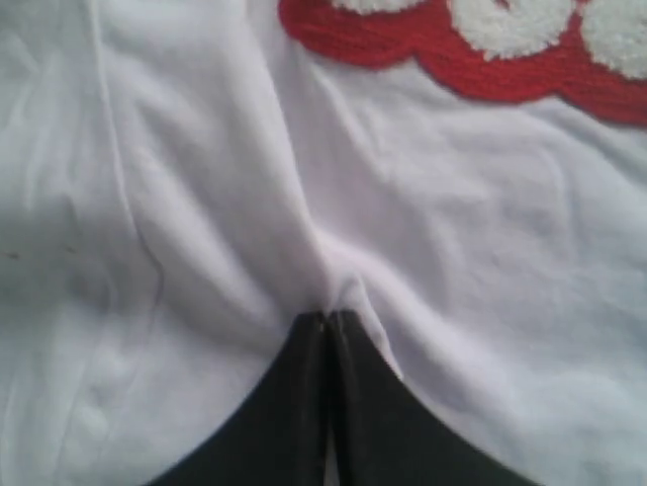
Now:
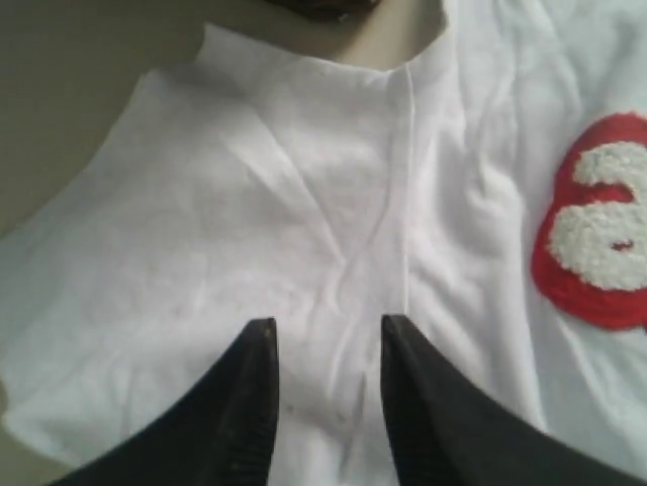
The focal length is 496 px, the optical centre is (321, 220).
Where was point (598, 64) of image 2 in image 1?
out of view
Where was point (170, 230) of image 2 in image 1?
out of view
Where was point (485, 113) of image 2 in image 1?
out of view
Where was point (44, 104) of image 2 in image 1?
out of view
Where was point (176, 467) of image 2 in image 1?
on the gripper
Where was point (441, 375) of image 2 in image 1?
on the gripper
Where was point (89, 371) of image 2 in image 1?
out of view
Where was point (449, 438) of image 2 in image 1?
on the gripper
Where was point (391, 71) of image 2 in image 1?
out of view
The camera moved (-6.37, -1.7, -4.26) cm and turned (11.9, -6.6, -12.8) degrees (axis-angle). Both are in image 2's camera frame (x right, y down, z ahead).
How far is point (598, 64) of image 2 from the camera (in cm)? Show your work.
Same point in image 1: out of view, so can't triangulate
Depth: about 18.3 cm
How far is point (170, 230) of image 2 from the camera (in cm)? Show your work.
Same point in image 1: out of view, so can't triangulate
Depth: about 20.7 cm
